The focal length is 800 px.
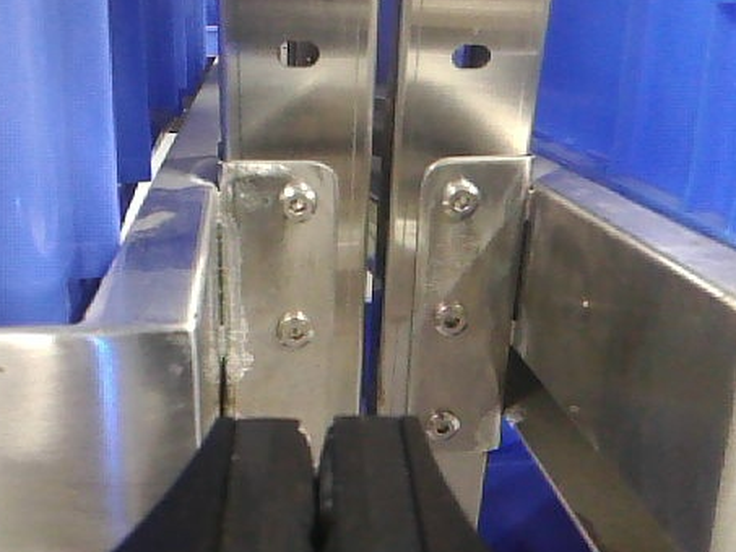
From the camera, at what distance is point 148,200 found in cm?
23.6

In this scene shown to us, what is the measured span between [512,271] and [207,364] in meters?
0.165

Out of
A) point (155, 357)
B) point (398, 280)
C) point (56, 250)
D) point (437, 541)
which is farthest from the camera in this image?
point (398, 280)

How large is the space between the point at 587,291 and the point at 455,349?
7.4cm

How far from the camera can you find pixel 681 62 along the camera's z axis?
32.5 centimetres

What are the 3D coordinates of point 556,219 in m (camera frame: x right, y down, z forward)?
(0.064, -0.019, 0.279)

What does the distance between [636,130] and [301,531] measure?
0.322 meters

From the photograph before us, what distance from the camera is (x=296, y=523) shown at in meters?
0.085

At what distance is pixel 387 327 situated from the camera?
0.312 metres

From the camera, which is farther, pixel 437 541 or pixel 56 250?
pixel 56 250

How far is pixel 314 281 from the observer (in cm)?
28.3

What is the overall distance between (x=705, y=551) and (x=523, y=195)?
0.136 meters

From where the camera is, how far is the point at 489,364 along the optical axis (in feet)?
1.078

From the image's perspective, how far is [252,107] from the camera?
0.828 feet

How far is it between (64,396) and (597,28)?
332 millimetres

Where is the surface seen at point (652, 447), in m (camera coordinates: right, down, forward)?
(0.076, 0.046, 0.228)

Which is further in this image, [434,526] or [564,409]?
[564,409]

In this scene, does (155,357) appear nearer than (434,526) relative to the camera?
No

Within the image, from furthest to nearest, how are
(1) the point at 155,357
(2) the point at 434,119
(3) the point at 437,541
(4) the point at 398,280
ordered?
(4) the point at 398,280, (2) the point at 434,119, (1) the point at 155,357, (3) the point at 437,541

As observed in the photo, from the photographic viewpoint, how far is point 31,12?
0.159 m

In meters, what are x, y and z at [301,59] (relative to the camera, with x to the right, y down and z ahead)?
(-0.021, -0.069, 0.252)

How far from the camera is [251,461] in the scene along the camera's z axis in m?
0.096

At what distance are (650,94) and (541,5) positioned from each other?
10.6 cm
